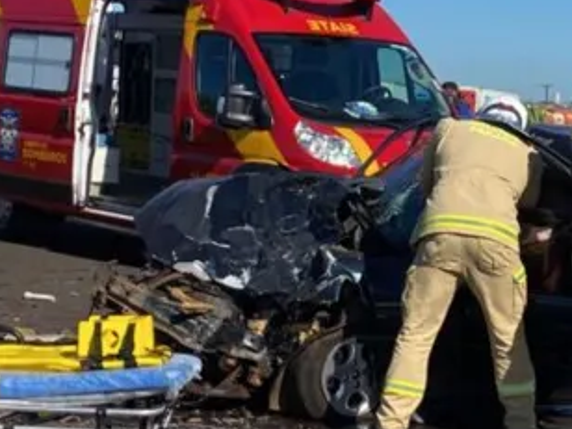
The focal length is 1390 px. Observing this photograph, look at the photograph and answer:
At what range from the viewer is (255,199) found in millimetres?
7373

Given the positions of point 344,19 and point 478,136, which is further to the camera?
point 344,19

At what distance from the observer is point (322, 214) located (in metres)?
7.35

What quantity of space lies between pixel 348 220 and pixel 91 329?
182 cm

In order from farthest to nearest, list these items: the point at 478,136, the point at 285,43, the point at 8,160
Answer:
the point at 8,160 > the point at 285,43 > the point at 478,136

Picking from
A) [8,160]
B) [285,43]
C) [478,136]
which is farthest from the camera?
[8,160]

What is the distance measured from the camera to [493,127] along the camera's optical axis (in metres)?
6.53

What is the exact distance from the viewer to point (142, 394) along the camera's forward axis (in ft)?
18.5

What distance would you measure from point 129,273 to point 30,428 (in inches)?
73.1

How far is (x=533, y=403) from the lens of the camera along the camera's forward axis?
656 centimetres

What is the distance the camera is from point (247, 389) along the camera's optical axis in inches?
273

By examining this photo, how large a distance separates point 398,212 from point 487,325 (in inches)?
38.7

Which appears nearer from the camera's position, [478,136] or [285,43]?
[478,136]

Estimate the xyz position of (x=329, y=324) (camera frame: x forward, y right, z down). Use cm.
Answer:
(696, 22, 55)

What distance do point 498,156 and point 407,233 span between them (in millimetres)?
864

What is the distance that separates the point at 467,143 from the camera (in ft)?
21.2

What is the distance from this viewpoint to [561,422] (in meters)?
6.73

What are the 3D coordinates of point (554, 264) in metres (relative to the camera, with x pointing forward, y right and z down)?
(6.85, 1.33, 0.25)

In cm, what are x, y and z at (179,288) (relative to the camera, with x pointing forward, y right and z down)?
(696, -52, 37)

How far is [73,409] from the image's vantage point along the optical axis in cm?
558

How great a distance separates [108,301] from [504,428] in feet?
6.64

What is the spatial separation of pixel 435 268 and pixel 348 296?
679mm
